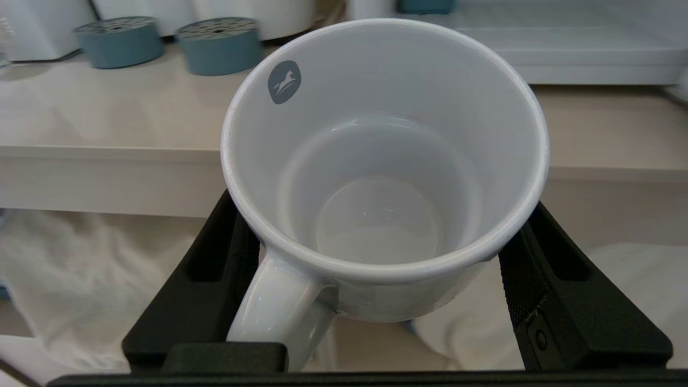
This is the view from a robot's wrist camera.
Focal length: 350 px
The distance from the camera to the point at (52, 140) is 372 millimeters.
The straight-line distance between the point at (349, 156) and the point at (41, 20) is 690 millimeters.
Judging by eye, the point at (172, 209) is 411 millimeters from the camera.
